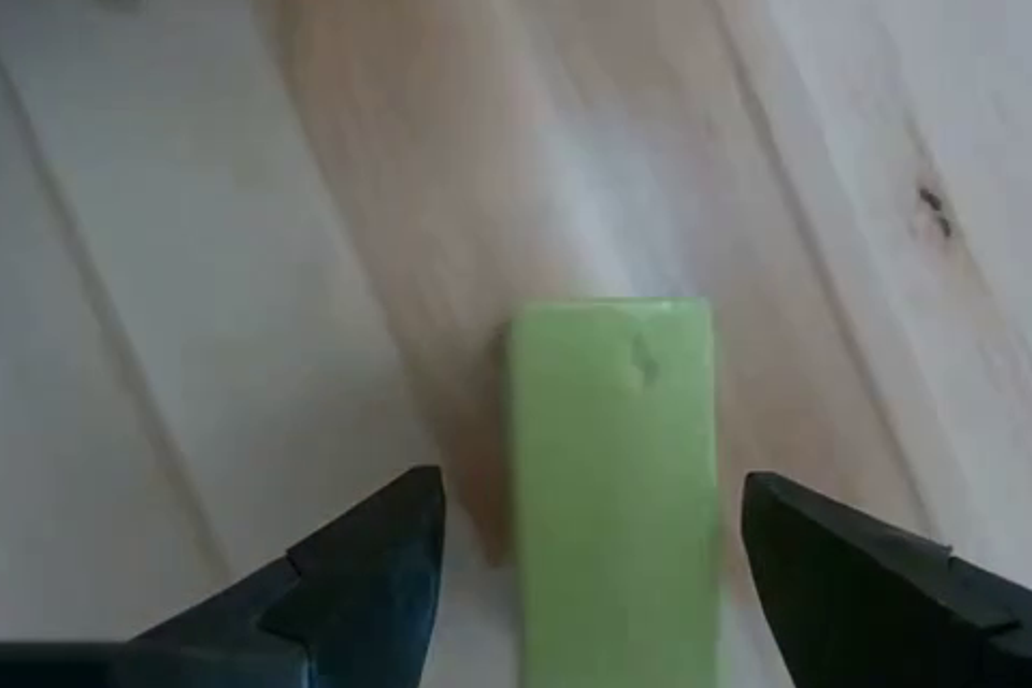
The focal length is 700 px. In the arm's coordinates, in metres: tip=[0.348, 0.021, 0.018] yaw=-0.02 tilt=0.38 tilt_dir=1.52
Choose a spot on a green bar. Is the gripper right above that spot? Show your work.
Green bar: at (613, 405)
Going straight down, the gripper lands at: (601, 498)
Gap right in the image ≈ 0.001 m
Gap up in the image ≈ 0.015 m
Image right, in the arm's axes = (cos(yaw), sin(yaw)) = (cos(-0.02), sin(-0.02)) = (1.000, -0.020)
Image up, in the arm's axes = (-sin(yaw), cos(yaw)) = (0.020, 1.000)
Move = gap right × image right + gap up × image up = 0.001 × (1.000, -0.020) + 0.015 × (0.020, 1.000) = (0.001, 0.015) m
New position = tip + move = (0.348, 0.021) + (0.001, 0.015) = (0.349, 0.036) m
Length of the move = √(0.001² + 0.015²) = 0.015 m
Lined up (within 0.02 m)? 0.015 < 0.02, so yes
